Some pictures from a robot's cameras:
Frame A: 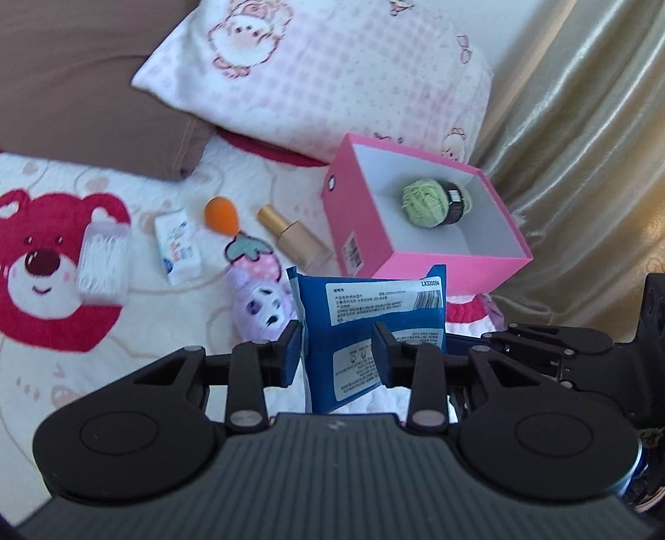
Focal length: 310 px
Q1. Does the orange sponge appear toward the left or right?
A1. left

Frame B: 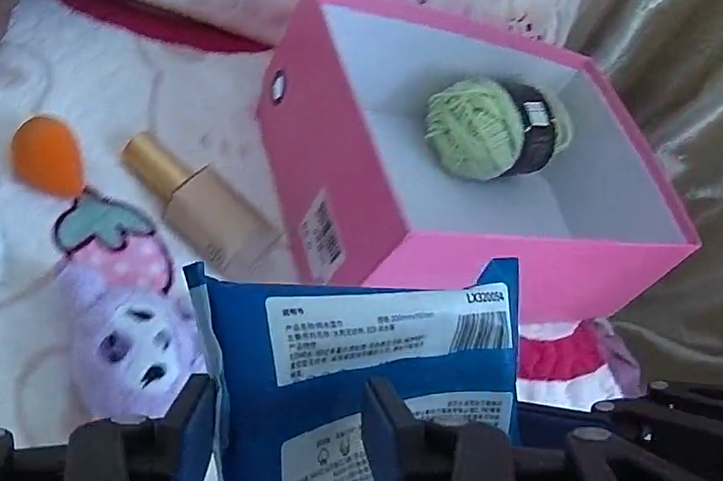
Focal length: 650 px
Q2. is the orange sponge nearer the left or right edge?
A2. left

